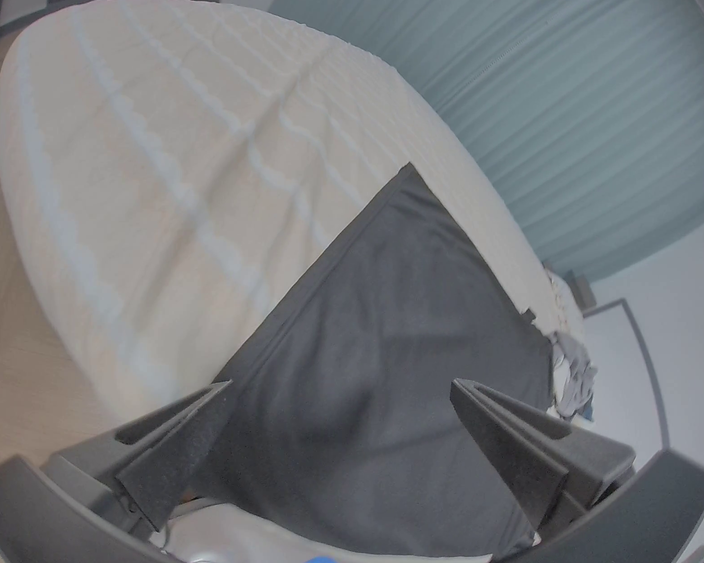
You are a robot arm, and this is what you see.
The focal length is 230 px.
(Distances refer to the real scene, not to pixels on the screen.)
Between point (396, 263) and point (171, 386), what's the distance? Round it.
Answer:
20 centimetres
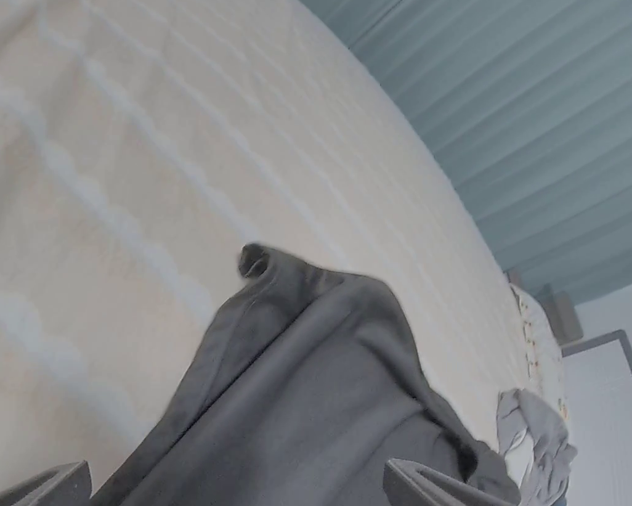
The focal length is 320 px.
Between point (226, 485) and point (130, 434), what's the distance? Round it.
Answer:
6 centimetres
